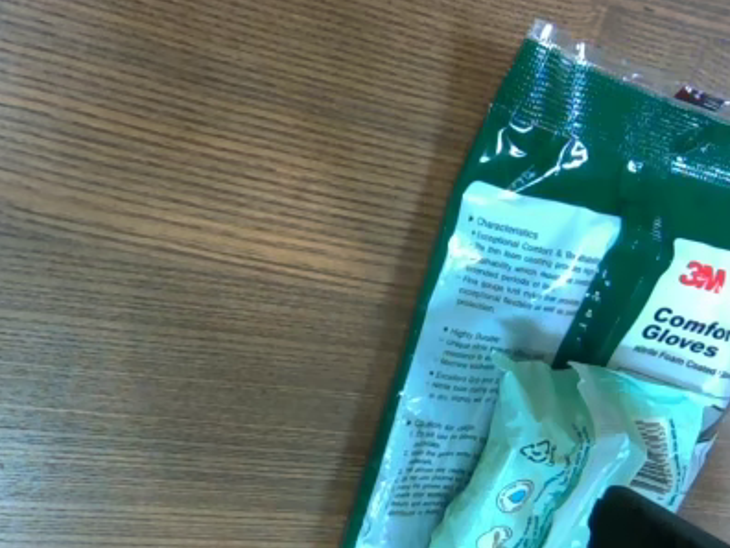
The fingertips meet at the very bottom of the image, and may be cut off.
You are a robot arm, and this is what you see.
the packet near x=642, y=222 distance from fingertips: 16cm.
